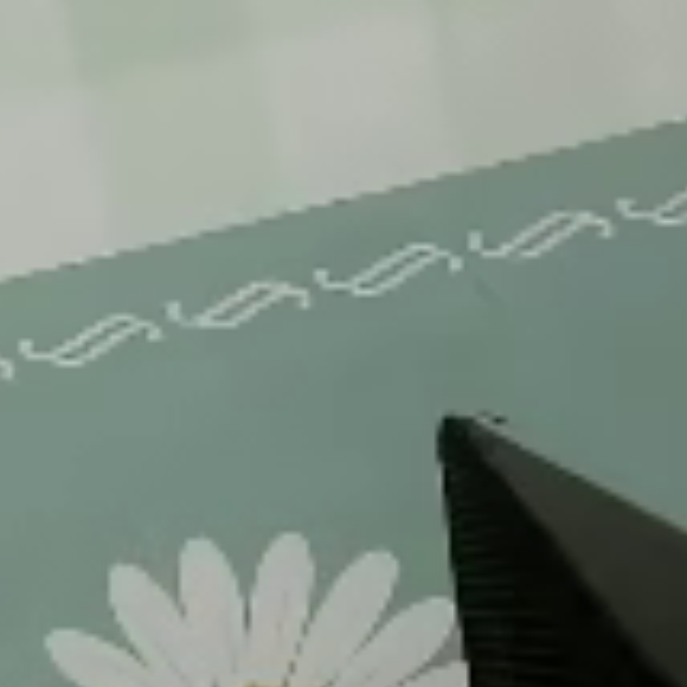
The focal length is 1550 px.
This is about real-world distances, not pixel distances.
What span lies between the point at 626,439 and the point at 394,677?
0.080 m

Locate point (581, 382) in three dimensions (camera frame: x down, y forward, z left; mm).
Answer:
(9, 369, -55)

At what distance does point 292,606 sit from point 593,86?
0.141 m

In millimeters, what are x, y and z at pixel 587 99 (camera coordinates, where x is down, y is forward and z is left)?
(-55, 352, -54)

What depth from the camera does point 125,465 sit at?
1.189 ft

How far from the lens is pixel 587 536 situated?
0.096 m

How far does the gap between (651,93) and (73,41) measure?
0.425 ft

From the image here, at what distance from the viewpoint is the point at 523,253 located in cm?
35.9

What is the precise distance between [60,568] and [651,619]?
0.296 meters

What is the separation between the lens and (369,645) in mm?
381

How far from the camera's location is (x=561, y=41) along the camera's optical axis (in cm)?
34.7

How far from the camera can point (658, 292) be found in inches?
14.39

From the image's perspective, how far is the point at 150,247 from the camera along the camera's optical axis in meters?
0.349

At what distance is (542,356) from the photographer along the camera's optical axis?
367mm

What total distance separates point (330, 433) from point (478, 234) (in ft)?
0.189

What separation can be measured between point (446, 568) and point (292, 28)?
0.133 meters

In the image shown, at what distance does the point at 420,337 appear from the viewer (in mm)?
362

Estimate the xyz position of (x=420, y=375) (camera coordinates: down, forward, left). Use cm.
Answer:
(0.7, 36.5, -1.8)
